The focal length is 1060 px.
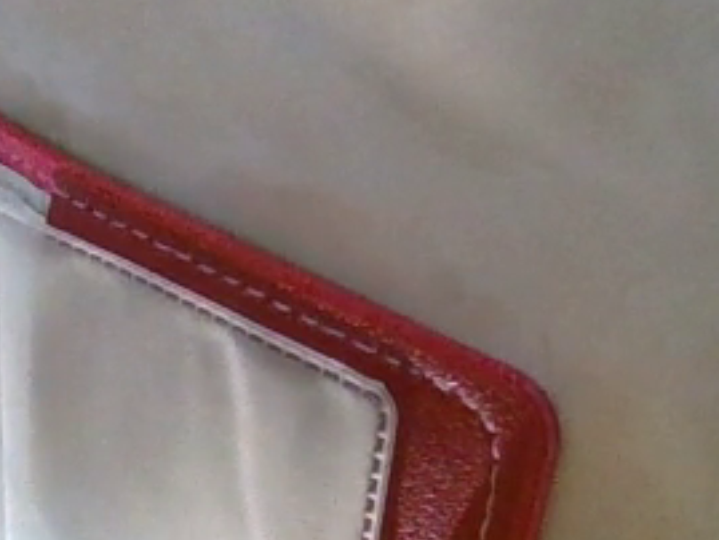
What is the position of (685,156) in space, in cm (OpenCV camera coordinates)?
(2.2, -0.8, 7.0)

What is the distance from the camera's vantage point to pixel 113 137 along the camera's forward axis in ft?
0.36

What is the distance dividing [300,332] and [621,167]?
34 mm

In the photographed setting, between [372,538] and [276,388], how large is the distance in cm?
1.6

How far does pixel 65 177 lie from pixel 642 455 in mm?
67

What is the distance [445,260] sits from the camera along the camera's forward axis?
86 mm

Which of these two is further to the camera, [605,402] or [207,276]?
[207,276]

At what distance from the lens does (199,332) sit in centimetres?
10.3

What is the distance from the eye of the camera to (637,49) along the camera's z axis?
7.1 cm

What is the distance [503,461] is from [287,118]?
35mm

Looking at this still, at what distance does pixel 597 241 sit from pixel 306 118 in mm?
29

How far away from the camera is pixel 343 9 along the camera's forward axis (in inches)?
3.37

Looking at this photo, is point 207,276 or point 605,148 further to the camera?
point 207,276

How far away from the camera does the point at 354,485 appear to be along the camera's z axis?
0.309ft

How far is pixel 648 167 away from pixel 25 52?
0.07m

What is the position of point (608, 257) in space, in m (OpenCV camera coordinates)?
(0.018, -0.001, 0.076)

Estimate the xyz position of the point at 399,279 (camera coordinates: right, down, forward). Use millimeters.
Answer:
(3, 1, 90)

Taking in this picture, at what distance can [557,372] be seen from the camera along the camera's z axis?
82 mm

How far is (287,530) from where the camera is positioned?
0.332 feet

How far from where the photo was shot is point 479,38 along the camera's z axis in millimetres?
78
